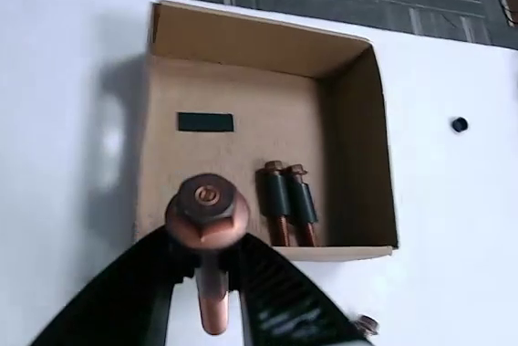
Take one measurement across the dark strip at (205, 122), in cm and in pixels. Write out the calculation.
Physical size: about 5.0 cm
Edges: (177, 122), (233, 122)
Size in pixels = 233 - 177 = 56 px
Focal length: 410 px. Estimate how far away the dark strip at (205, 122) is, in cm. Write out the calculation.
Depth = focal length * physical size / size in pixels = 410 * 5.0 / 56 = 36.6 cm
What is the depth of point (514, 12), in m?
1.622
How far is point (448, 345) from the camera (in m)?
0.353
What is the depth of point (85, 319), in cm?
9.0
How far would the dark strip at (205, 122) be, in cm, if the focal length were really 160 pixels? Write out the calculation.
Depth = focal length * physical size / size in pixels = 160 * 5.0 / 56 = 14.3 cm
